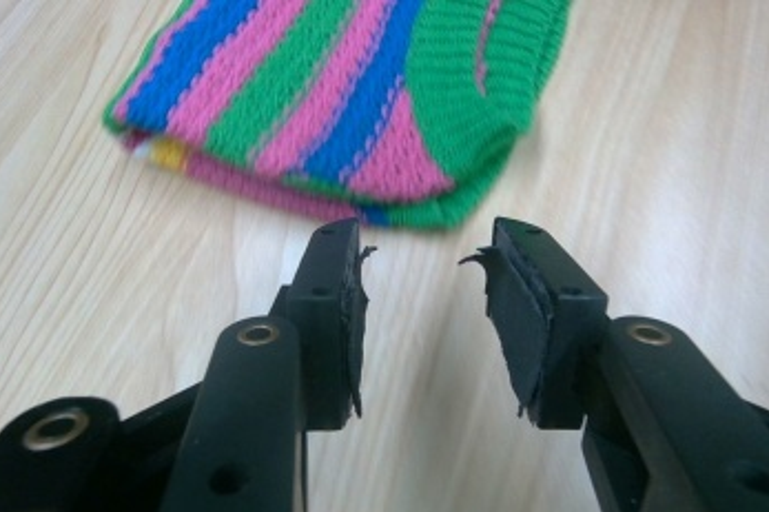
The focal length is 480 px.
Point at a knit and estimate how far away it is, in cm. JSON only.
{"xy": [346, 91], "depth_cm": 16.2}
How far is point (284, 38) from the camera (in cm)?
17.2
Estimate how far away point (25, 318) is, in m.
0.163
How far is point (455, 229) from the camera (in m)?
0.152
